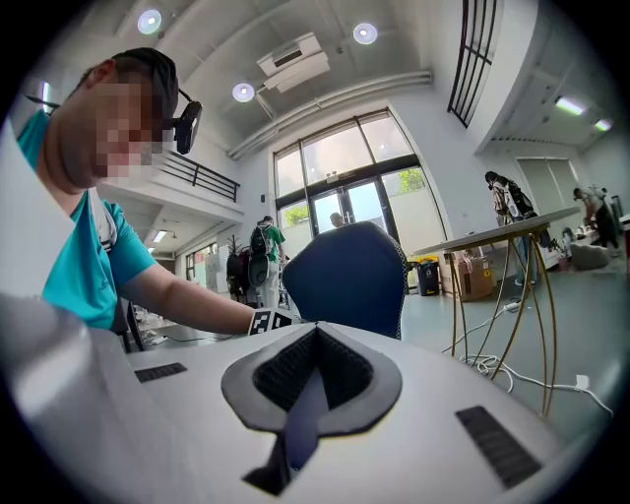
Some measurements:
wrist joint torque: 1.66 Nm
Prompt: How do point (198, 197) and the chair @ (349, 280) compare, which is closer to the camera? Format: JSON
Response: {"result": "chair @ (349, 280)"}

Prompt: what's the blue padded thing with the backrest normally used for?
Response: sitting on

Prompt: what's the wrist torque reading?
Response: The wrist joint torque reads 1.66 Nm.

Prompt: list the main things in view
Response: people, blue chair, table, cardboard boxes, glass doors, cables

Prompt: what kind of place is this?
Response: large indoor hall or workspace

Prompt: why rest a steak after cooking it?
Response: so it keeps more of its juices

